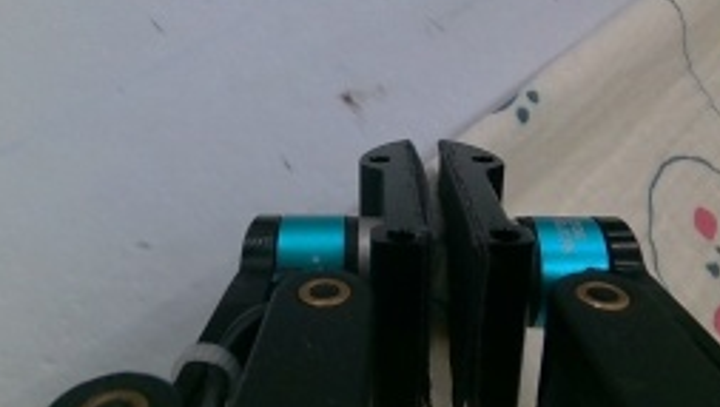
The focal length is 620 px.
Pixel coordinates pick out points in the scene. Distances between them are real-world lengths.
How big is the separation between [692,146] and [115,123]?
0.159 metres

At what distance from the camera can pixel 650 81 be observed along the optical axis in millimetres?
180

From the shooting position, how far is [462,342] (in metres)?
0.089

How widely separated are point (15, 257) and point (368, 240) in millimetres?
89

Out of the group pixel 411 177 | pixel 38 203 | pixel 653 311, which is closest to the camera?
pixel 653 311

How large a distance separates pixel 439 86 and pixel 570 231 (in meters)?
0.098

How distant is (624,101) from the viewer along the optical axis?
175 millimetres

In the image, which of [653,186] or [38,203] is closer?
[38,203]

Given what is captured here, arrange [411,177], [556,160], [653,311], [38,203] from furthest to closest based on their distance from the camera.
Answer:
[556,160] > [38,203] > [411,177] > [653,311]

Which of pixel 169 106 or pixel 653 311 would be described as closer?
pixel 653 311

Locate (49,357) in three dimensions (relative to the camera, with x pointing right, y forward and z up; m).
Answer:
(-0.062, 0.125, -0.031)

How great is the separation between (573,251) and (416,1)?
12.9cm

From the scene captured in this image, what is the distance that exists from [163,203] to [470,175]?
8.0 centimetres

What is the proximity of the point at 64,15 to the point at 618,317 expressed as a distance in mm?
161

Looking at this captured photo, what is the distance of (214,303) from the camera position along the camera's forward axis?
0.445 ft

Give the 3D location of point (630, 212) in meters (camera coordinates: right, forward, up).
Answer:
(0.072, 0.164, -0.002)

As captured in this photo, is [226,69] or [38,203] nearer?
[38,203]

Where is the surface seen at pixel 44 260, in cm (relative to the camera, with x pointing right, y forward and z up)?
(-6.8, 13.4, -1.2)

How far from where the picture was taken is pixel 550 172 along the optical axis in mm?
165

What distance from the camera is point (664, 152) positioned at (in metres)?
0.174

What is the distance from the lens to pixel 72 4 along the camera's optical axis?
0.169m

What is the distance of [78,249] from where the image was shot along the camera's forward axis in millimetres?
137

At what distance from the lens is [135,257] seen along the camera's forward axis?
13.8 centimetres
